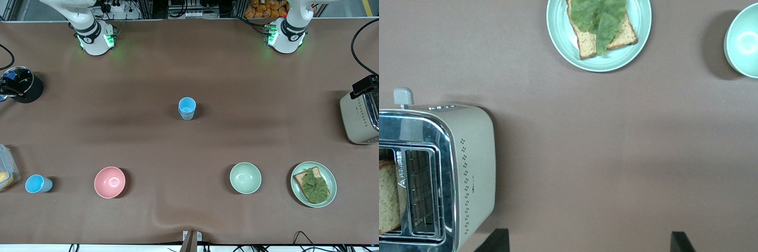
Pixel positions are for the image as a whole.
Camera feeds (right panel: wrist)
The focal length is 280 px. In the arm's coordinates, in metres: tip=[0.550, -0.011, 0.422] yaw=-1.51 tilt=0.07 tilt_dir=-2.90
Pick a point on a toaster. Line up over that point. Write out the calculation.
Toaster: pixel (436, 181)
Going straight down, the gripper lands at: (600, 140)
Error right in the picture ≈ -0.248 m
Error up in the picture ≈ -0.032 m
Picture right, in the arm's axes = (cos(yaw), sin(yaw)) = (cos(-1.51), sin(-1.51)) = (0.061, -0.998)
Picture up, in the arm's axes = (-sin(yaw), cos(yaw)) = (0.998, 0.061)
Move = error right * picture right + error up * picture up = -0.248 * (0.061, -0.998) + (-0.032) * (0.998, 0.061) = (-0.047, 0.246) m
New position = tip + move = (0.550, -0.011) + (-0.047, 0.246) = (0.503, 0.235) m
Length of the move = sqrt((-0.047)^2 + 0.246^2) = 0.250 m
Already lined up (within 0.02 m)? 0.250 >= 0.02, so no
